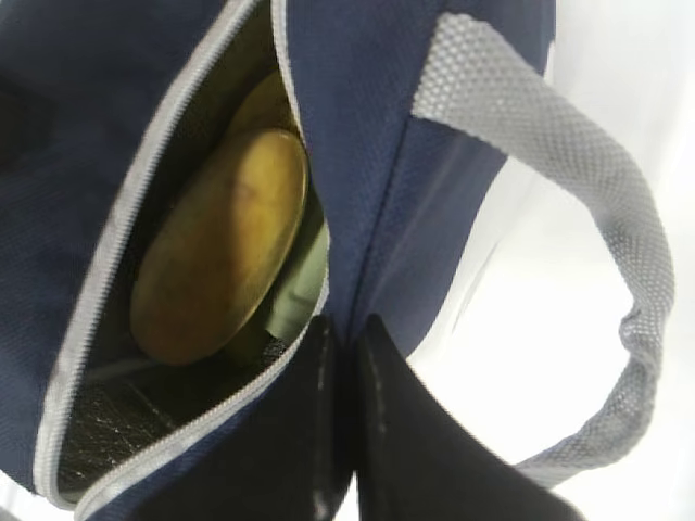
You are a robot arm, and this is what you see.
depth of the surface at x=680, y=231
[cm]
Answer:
31.0 centimetres
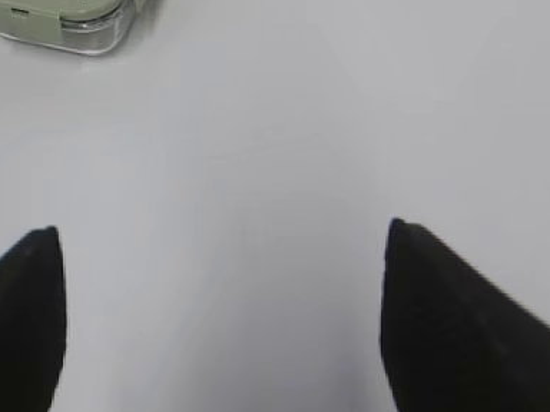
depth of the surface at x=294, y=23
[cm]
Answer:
45.4 centimetres
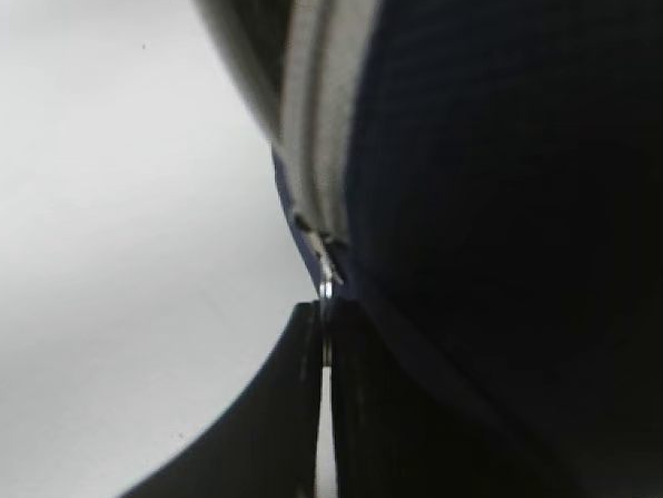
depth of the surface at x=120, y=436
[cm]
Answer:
17.9 centimetres
